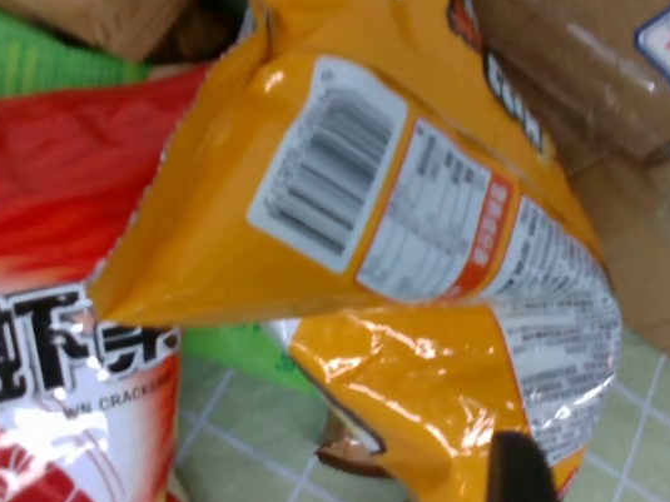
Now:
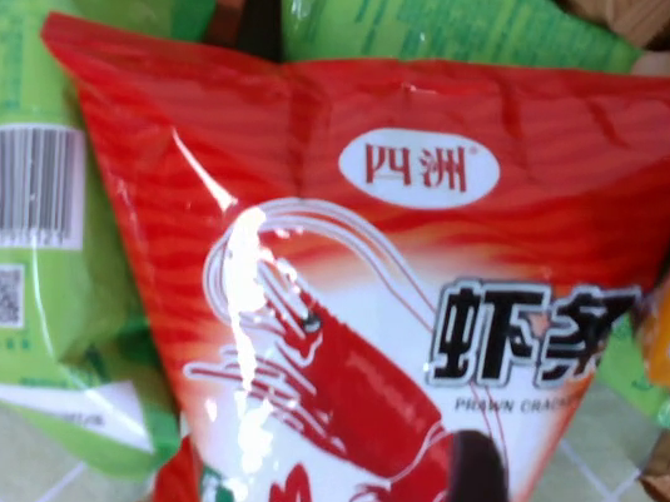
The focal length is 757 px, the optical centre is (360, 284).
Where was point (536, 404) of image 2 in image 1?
[115, 399]
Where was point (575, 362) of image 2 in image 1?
[140, 348]
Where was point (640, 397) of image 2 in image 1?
[292, 379]
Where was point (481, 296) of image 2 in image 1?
[10, 310]
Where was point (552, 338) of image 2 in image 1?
[105, 331]
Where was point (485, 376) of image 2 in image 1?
[48, 386]
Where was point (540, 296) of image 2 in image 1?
[74, 294]
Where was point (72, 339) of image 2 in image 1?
out of view
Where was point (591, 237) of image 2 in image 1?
[108, 229]
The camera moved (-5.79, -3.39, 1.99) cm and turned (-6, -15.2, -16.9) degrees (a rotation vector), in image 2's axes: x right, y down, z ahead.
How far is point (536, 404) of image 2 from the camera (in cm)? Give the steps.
Match in image 1: (115, 399)
Lens distortion: small
Corrected for the turn = (115, 399) rotated by (6, 15.2, 16.9) degrees = (312, 273)
Parallax in x = 312 - 536 = -224 px
Pixels from centre = 312 - 360 = -48 px
Depth = (focal length * move right - pixels from centre * move ahead) / parallax = (757 * (-5.79) - (-48) * 1.99) / (-224) = (-4383.03 - (-95.52)) / (-224) = -4287.51 / (-224) = 19.1 cm
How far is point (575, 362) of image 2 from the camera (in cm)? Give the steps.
Match in image 1: (140, 348)
Lens distortion: small
Corrected for the turn = (140, 348) rotated by (6, 15.2, 16.9) degrees = (347, 233)
Parallax in x = 347 - 575 = -228 px
Pixels from centre = 347 - 360 = -13 px
Depth = (focal length * move right - pixels from centre * move ahead) / parallax = (757 * (-5.79) - (-13) * 1.99) / (-228) = (-4383.03 - (-25.87)) / (-228) = -4357.16 / (-228) = 19.1 cm
